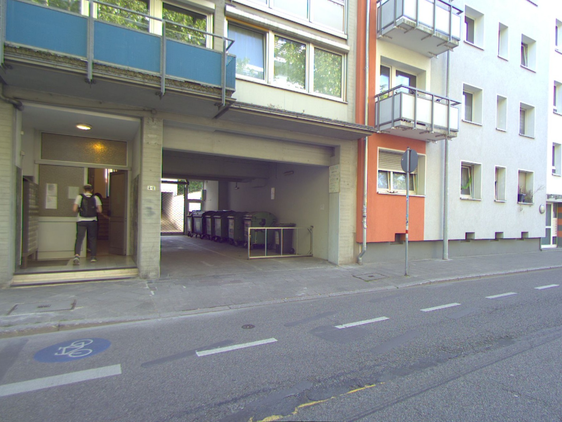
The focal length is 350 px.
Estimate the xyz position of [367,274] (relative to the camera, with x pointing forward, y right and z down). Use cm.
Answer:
(858, 219, 153)

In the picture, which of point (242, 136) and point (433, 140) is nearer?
point (242, 136)

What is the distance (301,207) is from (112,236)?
19.5ft

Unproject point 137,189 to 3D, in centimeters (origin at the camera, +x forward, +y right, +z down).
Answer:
(778, -313, -44)

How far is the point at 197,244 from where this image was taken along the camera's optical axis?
1388cm

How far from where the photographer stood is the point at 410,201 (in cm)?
1113

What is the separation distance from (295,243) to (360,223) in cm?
301

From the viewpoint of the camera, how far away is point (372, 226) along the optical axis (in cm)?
1034

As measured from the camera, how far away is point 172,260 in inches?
375

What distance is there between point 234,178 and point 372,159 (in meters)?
8.02

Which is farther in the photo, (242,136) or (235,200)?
(235,200)

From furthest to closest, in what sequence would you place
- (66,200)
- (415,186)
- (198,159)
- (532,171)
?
(532,171)
(198,159)
(415,186)
(66,200)

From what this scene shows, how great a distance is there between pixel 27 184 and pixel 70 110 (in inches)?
109

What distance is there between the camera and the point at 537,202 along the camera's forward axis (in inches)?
582

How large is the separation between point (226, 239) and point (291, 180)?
549cm

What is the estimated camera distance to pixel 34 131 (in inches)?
348

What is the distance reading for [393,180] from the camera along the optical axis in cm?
1127

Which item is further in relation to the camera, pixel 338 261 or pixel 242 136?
pixel 338 261

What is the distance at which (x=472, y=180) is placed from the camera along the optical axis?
513 inches

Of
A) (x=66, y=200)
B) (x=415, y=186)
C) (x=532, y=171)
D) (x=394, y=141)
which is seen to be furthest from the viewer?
(x=532, y=171)

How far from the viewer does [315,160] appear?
33.7 feet

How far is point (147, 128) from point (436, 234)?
958 centimetres

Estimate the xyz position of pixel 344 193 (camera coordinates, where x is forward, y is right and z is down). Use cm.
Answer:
(1008, 186, -50)
